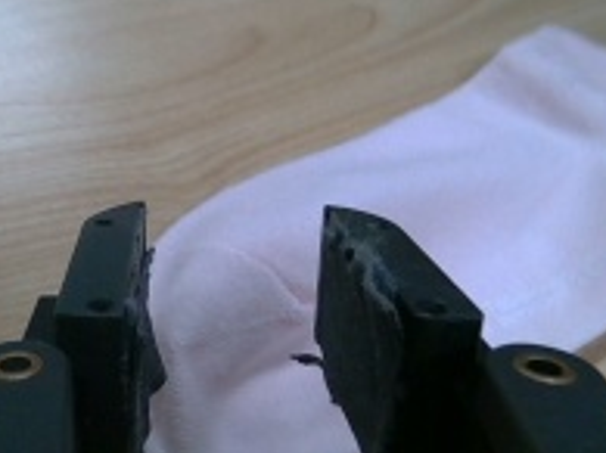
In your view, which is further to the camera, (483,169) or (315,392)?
(483,169)

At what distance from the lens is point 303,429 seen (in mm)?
107

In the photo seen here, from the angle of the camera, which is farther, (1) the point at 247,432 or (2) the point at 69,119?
(2) the point at 69,119

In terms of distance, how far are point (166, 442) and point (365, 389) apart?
39mm

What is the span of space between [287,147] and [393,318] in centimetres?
9.9

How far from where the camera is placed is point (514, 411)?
69mm

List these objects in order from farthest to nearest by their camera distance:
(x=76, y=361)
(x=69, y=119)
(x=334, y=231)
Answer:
(x=69, y=119) > (x=334, y=231) > (x=76, y=361)

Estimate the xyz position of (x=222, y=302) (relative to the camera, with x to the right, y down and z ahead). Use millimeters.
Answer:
(-14, 13, 115)

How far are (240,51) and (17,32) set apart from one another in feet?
0.205

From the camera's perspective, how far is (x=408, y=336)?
0.077 meters

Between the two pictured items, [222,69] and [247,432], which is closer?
[247,432]

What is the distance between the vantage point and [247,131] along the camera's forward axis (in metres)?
0.172

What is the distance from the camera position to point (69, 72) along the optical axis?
16.9 cm

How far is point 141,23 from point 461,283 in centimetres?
11.3

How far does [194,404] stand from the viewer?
0.334 ft

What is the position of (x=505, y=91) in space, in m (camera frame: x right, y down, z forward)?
(0.055, -0.038, 0.208)

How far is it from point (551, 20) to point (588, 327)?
0.135 m

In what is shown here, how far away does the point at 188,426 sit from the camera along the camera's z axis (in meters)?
0.101

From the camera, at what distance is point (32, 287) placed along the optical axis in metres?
0.126

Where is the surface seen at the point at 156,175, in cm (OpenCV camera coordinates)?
(-3.4, -1.2, 15.4)

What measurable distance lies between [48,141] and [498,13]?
0.526 ft

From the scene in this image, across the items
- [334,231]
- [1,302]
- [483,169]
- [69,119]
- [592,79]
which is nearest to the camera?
[334,231]

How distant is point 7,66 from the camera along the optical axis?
0.165 metres
